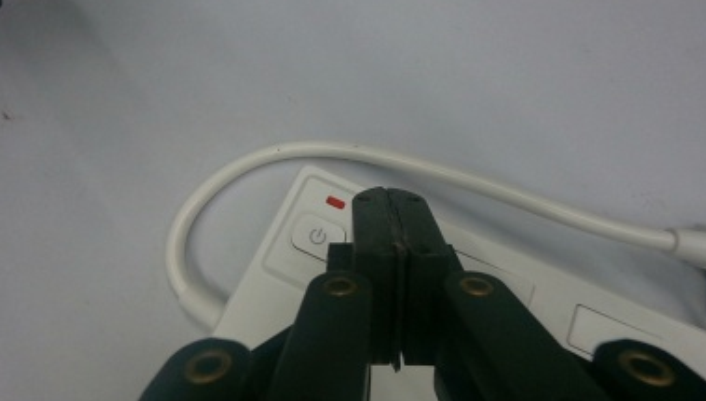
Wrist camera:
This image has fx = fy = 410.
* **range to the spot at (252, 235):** 167 millimetres.
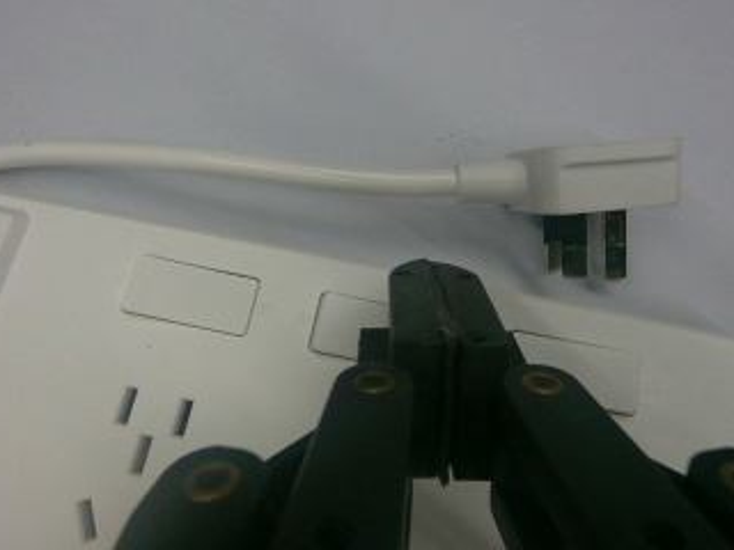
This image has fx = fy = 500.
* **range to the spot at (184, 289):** 116 millimetres.
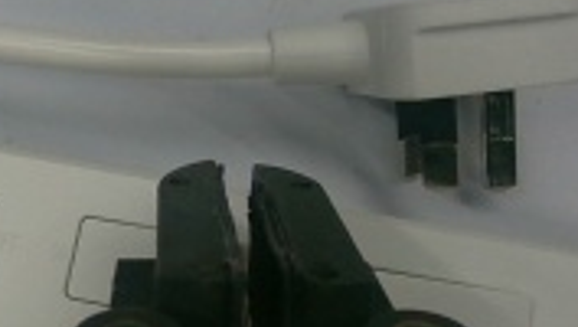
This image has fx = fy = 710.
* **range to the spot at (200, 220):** 82 millimetres.
